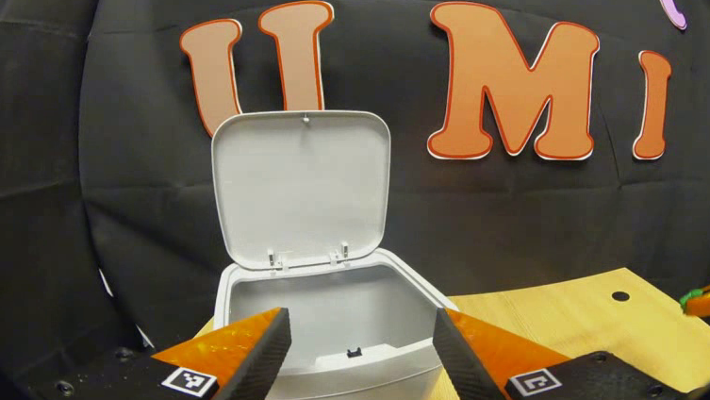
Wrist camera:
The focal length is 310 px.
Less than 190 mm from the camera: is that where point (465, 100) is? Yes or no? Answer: No
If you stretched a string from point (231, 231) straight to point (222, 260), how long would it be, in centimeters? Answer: About 39.1 cm.
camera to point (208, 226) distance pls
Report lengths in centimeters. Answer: Somewhere near 62.9 cm.
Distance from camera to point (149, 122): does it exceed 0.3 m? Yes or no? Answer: Yes
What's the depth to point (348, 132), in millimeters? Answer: That's 343 mm.
